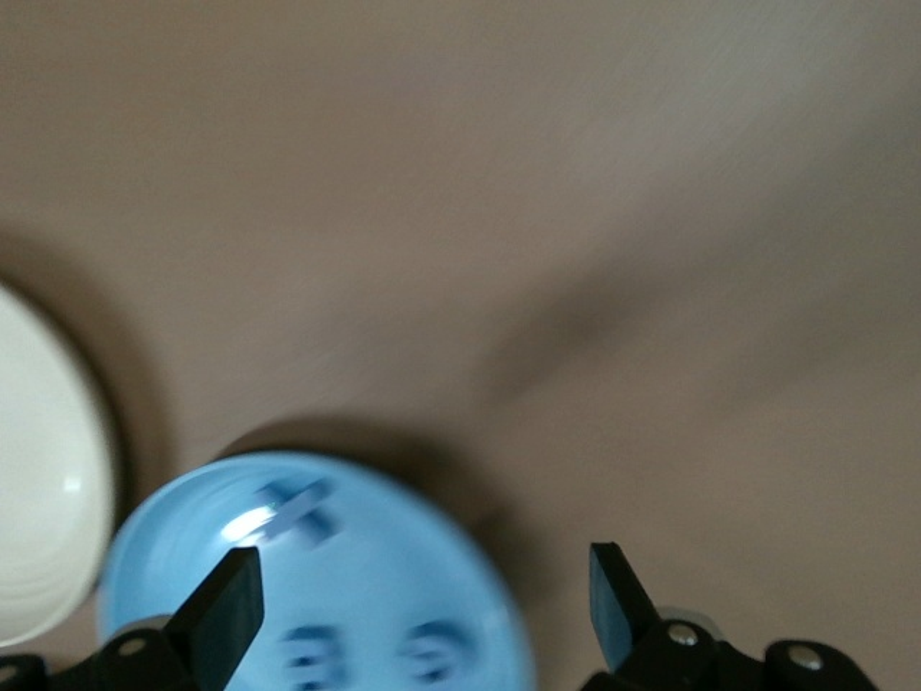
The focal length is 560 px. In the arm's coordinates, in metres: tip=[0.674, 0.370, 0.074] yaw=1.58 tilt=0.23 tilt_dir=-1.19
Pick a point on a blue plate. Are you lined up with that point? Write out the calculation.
Blue plate: at (160, 576)
Spot straight below the gripper: (474, 452)
Error right in the picture ≈ -0.148 m
Error up in the picture ≈ -0.066 m
Picture right, in the arm's axes = (cos(yaw), sin(yaw)) = (cos(1.58), sin(1.58)) = (-0.009, 1.000)
Picture up, in the arm's axes = (-sin(yaw), cos(yaw)) = (-1.000, -0.009)
Move = error right × picture right + error up × picture up = -0.148 × (-0.009, 1.000) + (-0.066) × (-1.000, -0.009) = (0.067, -0.147) m
Target = tip + move = (0.674, 0.370) + (0.067, -0.147) = (0.741, 0.223) m
Distance to move = √(0.067² + (-0.147)²) = 0.162 m
Lined up (within 0.02 m)? 0.162 ≥ 0.02, so no
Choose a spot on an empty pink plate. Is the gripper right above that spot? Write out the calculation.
Empty pink plate: at (36, 504)
Spot straight below the gripper: (474, 452)
Error right in the picture ≈ -0.228 m
Error up in the picture ≈ -0.043 m
Picture right, in the arm's axes = (cos(yaw), sin(yaw)) = (cos(1.58), sin(1.58)) = (-0.009, 1.000)
Picture up, in the arm's axes = (-sin(yaw), cos(yaw)) = (-1.000, -0.009)
Move = error right × picture right + error up × picture up = -0.228 × (-0.009, 1.000) + (-0.043) × (-1.000, -0.009) = (0.045, -0.228) m
Target = tip + move = (0.674, 0.370) + (0.045, -0.228) = (0.719, 0.142) m
Distance to move = √(0.045² + (-0.228)²) = 0.232 m
Lined up (within 0.02 m)? 0.232 ≥ 0.02, so no
